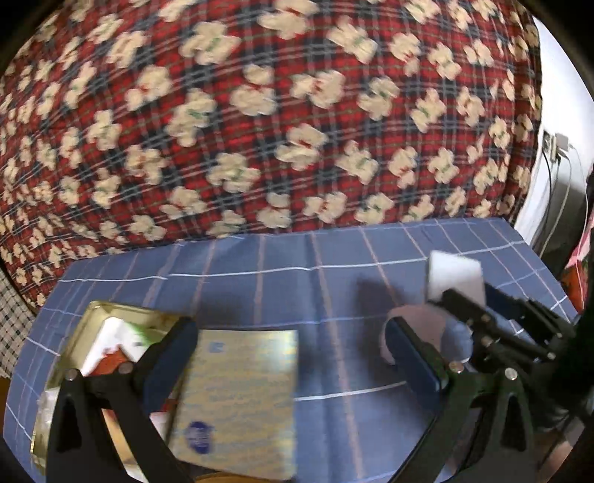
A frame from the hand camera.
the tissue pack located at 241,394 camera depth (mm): 144
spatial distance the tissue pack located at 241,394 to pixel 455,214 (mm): 527
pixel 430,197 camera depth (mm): 384
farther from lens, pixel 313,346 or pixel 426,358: pixel 313,346
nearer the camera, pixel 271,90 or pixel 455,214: pixel 271,90
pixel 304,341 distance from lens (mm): 237
